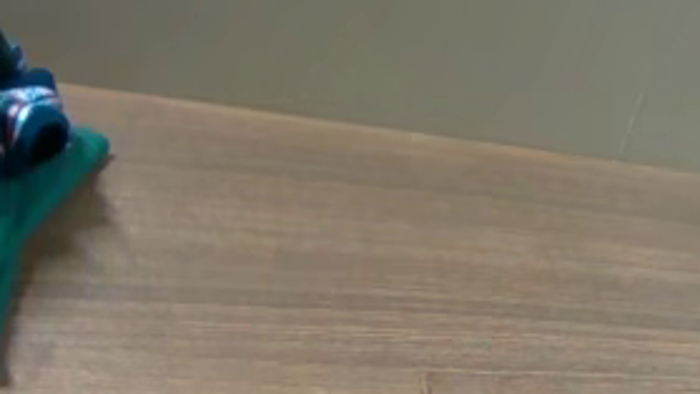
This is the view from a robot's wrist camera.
Query: Can you tell how far the surface at (x=206, y=370) is from the camera in centimetres?
Result: approx. 37.0 cm
Query: Find the depth of the surface at (x=625, y=61). Report lengths in centimetres.
Result: approx. 60.0 cm
Query: Looking at this photo, what's the depth of the surface at (x=324, y=287) in centimetres?
Result: approx. 43.5 cm
Query: Is the surface at (x=129, y=222) or the surface at (x=149, y=129) the nearer one?
Result: the surface at (x=129, y=222)
Query: Which is nearer to us in this shot, the surface at (x=678, y=66) or the surface at (x=450, y=337)?
Result: the surface at (x=450, y=337)
